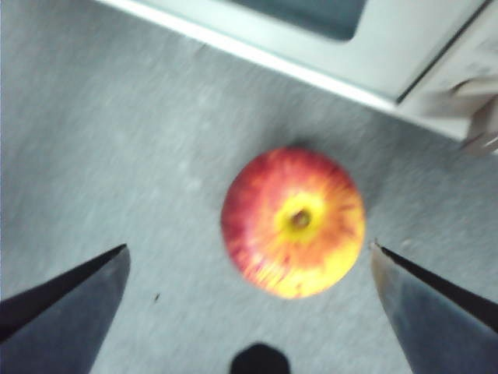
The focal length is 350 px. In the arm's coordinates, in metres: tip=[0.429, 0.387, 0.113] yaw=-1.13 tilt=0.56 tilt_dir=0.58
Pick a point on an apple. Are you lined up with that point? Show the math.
Apple: pixel (293, 222)
Spot straight below the gripper: (258, 253)
Gap right in the picture ≈ 0.015 m
Gap up in the picture ≈ 0.014 m
Picture right, in the arm's axes = (cos(yaw), sin(yaw)) = (cos(-1.13), sin(-1.13)) = (0.427, -0.904)
Picture up, in the arm's axes = (-sin(yaw), cos(yaw)) = (0.904, 0.427)
Move = gap right · picture right + gap up · picture up = 0.015 · (0.427, -0.904) + 0.014 · (0.904, 0.427) = (0.019, -0.008) m
Target = tip + move = (0.429, 0.387) + (0.019, -0.008) = (0.448, 0.379) m
Distance to move = √(0.019² + (-0.008)²) = 0.021 m
Lined up (within 0.02 m)? 0.021 ≥ 0.02, so no
